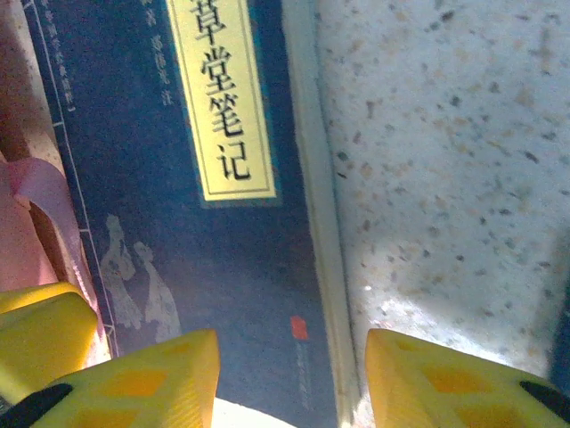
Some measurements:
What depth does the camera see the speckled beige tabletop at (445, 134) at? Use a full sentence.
Relative to the camera, the speckled beige tabletop at (445, 134) sits at a depth of 9.0 centimeters.
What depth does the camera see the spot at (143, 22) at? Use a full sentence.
Relative to the camera, the spot at (143, 22) sits at a depth of 11.3 centimeters.
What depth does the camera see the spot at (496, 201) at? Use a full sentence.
Relative to the camera, the spot at (496, 201) sits at a depth of 8.8 centimeters.
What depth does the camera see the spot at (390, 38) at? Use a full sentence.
Relative to the camera, the spot at (390, 38) sits at a depth of 9.1 centimeters.
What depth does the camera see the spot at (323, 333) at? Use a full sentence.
Relative to the camera, the spot at (323, 333) sits at a depth of 10.2 centimeters.
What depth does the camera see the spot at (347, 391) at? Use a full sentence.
Relative to the camera, the spot at (347, 391) sits at a depth of 11.0 centimeters.
